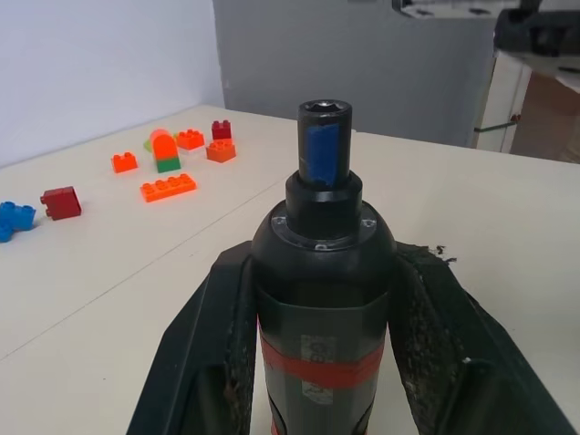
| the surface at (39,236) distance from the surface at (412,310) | 404 mm. |
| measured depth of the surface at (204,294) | 70 mm. |
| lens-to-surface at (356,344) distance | 80 mm. |
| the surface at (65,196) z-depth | 383 mm. |
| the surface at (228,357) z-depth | 59 mm. |
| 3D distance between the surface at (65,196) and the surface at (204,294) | 386 mm. |
